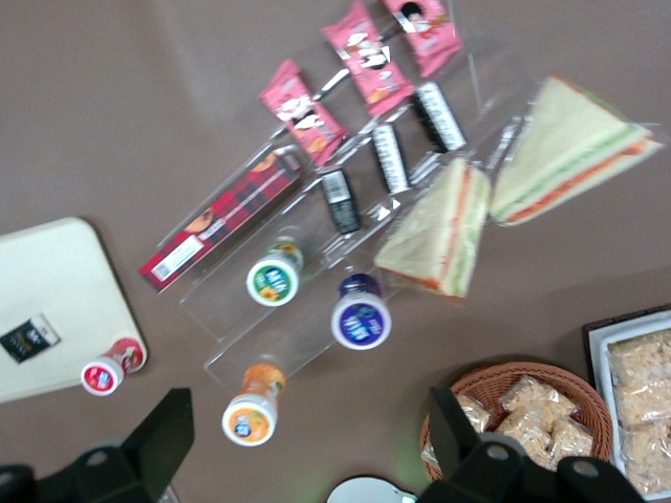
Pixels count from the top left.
Looking at the image, is the sandwich at pixel (432, 250) situated on the gripper's left or right?
a: left b: right
Answer:
b: right
Determine the vertical component, in the gripper camera image, of the sandwich at pixel (432, 250)'s offset from the gripper's pointing line.
a: 3 centimeters up b: 3 centimeters down
Answer:
a: 3 centimeters up
Which way should the end effector shift to line up with the blue-capped jar, left or right?
a: right b: left
Answer:
a: right
What is the up/down distance the TCP must travel in the tool frame to align with the small black packet at pixel (341, 201)?
a: 7 centimeters down b: 7 centimeters up
Answer:
b: 7 centimeters up
